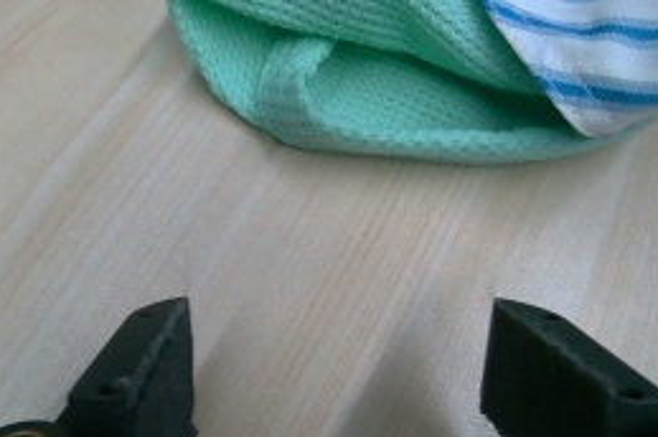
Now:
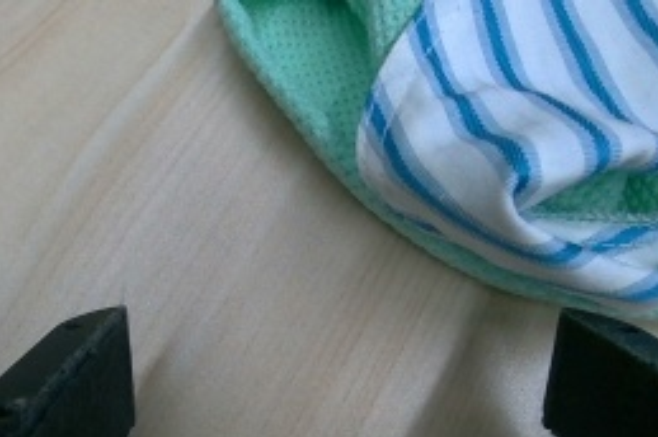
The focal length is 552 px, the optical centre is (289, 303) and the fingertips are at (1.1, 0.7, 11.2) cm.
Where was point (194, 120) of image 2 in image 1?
[153, 149]
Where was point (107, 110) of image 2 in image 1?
[68, 138]
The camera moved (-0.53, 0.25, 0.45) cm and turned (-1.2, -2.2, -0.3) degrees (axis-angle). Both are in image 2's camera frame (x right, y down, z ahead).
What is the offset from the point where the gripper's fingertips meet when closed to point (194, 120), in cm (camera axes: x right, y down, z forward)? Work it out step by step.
Same point in image 1: (153, 149)
Lens distortion: small
Without the rotation = (153, 149) rotated by (1.2, 2.2, 0.3) degrees = (175, 137)
Parallax in x = 175 - 194 = -19 px
Pixels from centre = 175 - 289 = -114 px
Depth = (focal length * move right - pixels from centre * move ahead) / parallax = (552 * (-0.53) - (-114) * 0.45) / (-19) = (-292.56 - (-51.3)) / (-19) = -241.26 / (-19) = 12.7 cm
Right of the camera = (x - centre x) * depth / focal length = (194 - 289) * 12.7 / 552 = -2.2 cm
Down from the camera = (y - centre y) * depth / focal length = (120 - 303) * 12.7 / 552 = -4.2 cm
From the fingertips = (right, down, depth) - fingertips = (-2.2, -4.2, 12.7) - (1.1, 0.7, 11.2) = (-3.3, -4.9, 1.5) cm
Would the fingertips close on that exact spot? no
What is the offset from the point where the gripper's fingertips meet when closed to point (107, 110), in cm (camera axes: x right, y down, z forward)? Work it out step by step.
Same point in image 1: (68, 138)
Lens distortion: small
Without the rotation = (68, 138) rotated by (1.2, 2.2, 0.3) degrees = (92, 127)
Parallax in y = 127 - 110 = 17 px
Pixels from centre = 127 - 303 = -176 px
Depth = (focal length * move down - pixels from centre * move ahead) / parallax = (552 * 0.25 - (-176) * 0.45) / 17 = (138 - (-79.2)) / 17 = 217.2 / 17 = 12.8 cm
Right of the camera = (x - centre x) * depth / focal length = (107 - 289) * 12.8 / 552 = -4.2 cm
Down from the camera = (y - centre y) * depth / focal length = (110 - 303) * 12.8 / 552 = -4.5 cm
From the fingertips = (right, down, depth) - fingertips = (-4.2, -4.5, 12.8) - (1.1, 0.7, 11.2) = (-5.3, -5.2, 1.6) cm
Would the fingertips close on that exact spot? no
